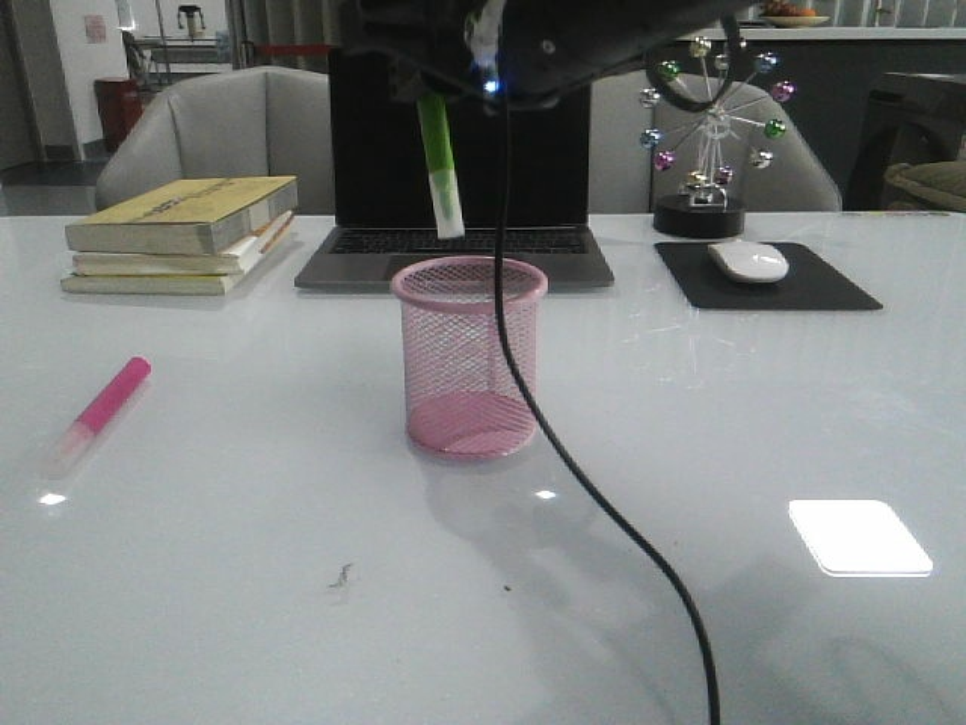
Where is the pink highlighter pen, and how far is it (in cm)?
(132, 375), 51.2 cm
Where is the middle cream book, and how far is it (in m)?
(234, 260), 0.697 m
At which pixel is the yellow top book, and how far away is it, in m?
(151, 216), 0.745 m
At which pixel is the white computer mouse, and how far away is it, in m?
(740, 260), 0.703 m
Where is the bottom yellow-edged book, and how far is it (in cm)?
(107, 283), 69.6 cm
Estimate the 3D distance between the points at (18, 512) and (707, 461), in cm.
38.2
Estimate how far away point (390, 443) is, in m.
0.458
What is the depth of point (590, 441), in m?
0.456
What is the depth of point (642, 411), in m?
0.490
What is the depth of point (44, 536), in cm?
37.4
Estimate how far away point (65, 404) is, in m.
0.507
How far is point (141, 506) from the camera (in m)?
0.399
